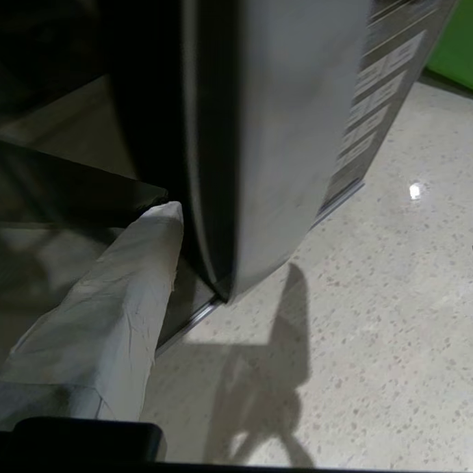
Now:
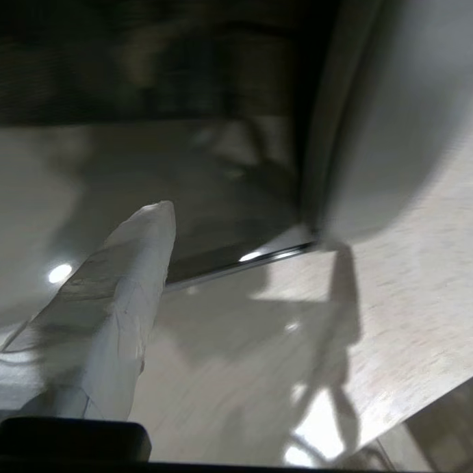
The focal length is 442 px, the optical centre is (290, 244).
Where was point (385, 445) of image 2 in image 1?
out of view
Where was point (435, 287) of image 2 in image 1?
[467, 424]
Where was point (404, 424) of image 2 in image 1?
out of view
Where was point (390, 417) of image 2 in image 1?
out of view
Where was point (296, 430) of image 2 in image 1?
out of view
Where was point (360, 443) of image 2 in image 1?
out of view
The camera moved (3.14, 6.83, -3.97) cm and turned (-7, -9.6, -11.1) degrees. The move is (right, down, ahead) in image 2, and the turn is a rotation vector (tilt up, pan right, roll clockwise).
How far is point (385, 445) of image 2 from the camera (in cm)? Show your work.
Match in image 1: out of view, so can't triangulate
Depth: about 26.1 cm
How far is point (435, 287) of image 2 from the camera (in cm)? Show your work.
Match in image 1: (467, 424)
Lens distortion: small
Corrected for the turn = (467, 424) rotated by (7, 9.6, 11.1) degrees = (513, 413)
Disparity in y = 413 - 287 = 126 px
Pixels from centre = 413 - 244 = 169 px
Depth = (focal length * move down - pixels from centre * move ahead) / disparity = (442 * 6.83 - 169 * (-3.97)) / 126 = (3018.86 - (-670.93)) / 126 = 3689.79 / 126 = 29.3 cm
